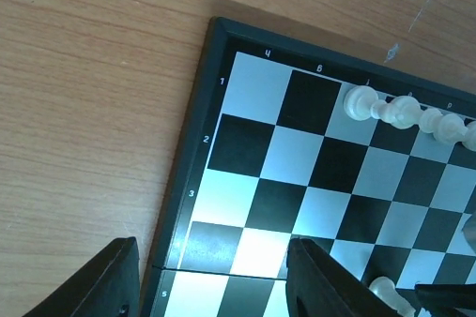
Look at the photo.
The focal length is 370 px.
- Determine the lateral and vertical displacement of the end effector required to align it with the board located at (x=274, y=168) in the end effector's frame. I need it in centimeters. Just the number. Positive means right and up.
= (+3.4, -3.7)
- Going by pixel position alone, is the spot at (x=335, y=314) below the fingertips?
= yes
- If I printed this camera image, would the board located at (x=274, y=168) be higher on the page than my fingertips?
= yes
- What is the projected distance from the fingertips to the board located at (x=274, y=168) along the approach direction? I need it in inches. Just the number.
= 4.3
